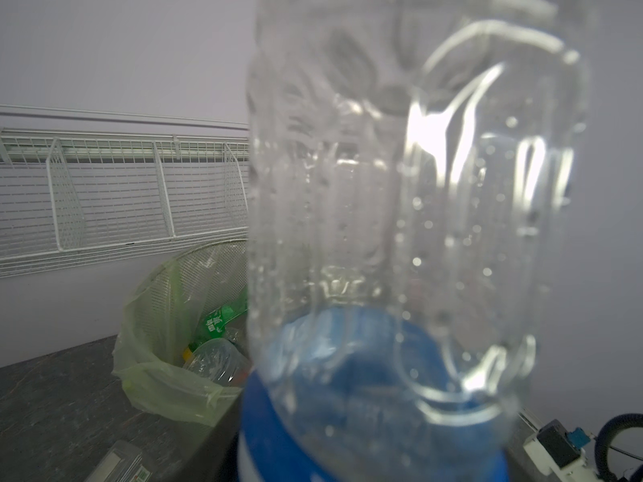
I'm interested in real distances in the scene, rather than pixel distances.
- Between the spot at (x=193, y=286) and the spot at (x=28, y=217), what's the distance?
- 27.3 cm
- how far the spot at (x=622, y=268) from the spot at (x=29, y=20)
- 96.4 cm
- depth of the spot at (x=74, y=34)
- 38.3 cm
